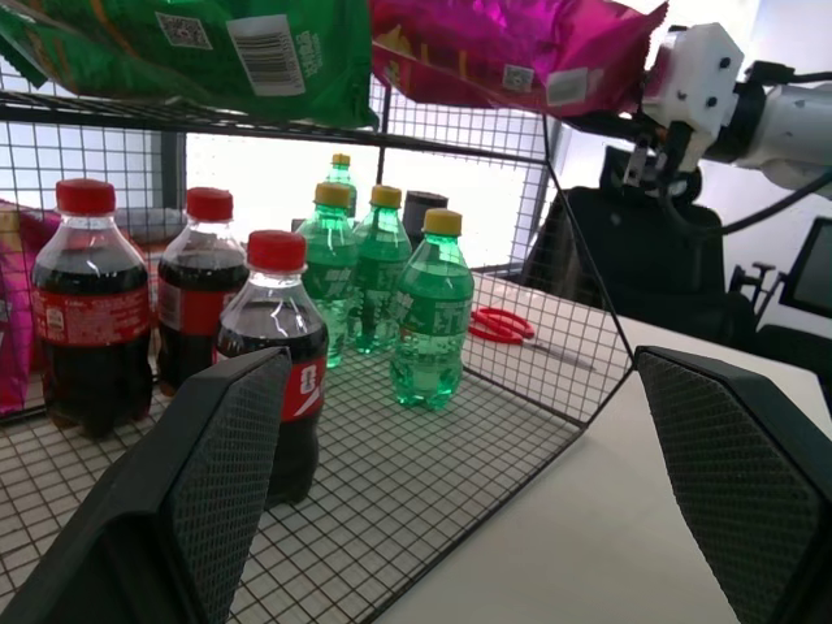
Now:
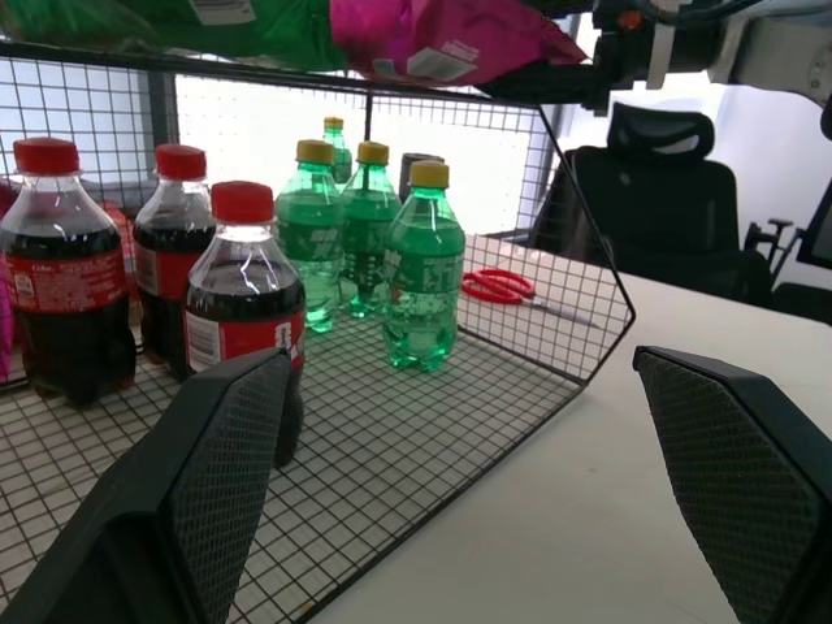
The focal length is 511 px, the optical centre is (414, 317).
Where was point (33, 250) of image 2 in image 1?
[66, 285]
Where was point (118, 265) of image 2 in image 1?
[145, 301]
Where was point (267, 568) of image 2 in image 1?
[285, 607]
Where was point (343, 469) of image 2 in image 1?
[356, 508]
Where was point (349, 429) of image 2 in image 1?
[359, 467]
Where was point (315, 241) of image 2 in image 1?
[329, 280]
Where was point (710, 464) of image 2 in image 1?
on the gripper
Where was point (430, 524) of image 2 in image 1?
[442, 565]
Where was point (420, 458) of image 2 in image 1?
[429, 497]
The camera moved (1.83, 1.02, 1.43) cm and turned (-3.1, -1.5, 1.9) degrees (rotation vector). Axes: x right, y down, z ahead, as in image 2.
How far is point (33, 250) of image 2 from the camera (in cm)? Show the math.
Same point in image 1: (66, 285)
Lens distortion: small
With the camera's turn undone = (66, 285) rotated by (3.1, 1.5, -1.9) degrees = (83, 269)
Parallax in x = 83 − 33 = 50 px
Pixels from centre = 83 − 414 = -331 px
Depth = (focal length × move right − pixels from centre × move ahead) / parallax = (511 × 1.83 − (-331) × 1.43) / 50 = (935.13 − (-473.33)) / 50 = 1408.46 / 50 = 28.2 cm
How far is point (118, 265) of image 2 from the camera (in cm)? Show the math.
Same point in image 1: (145, 301)
Lens distortion: small
With the camera's turn undone = (145, 301) rotated by (3.1, 1.5, -1.9) degrees = (160, 282)
Parallax in x = 160 − 118 = 42 px
Pixels from centre = 160 − 414 = -254 px
Depth = (focal length × move right − pixels from centre × move ahead) / parallax = (511 × 1.83 − (-254) × 1.43) / 42 = (935.13 − (-363.22)) / 42 = 1298.35 / 42 = 30.9 cm
